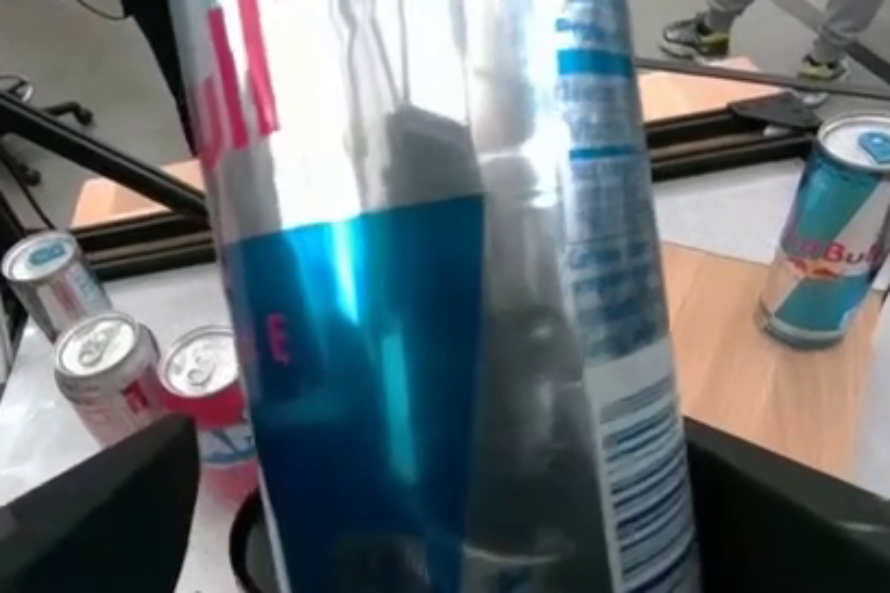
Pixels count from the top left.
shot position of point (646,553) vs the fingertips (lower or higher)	lower
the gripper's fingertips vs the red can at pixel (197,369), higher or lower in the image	lower
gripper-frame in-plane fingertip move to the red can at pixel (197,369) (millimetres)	left 100; down 101
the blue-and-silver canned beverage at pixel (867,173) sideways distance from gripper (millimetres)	right 245
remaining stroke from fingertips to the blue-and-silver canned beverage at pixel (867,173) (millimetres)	262
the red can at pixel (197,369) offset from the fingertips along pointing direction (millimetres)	267
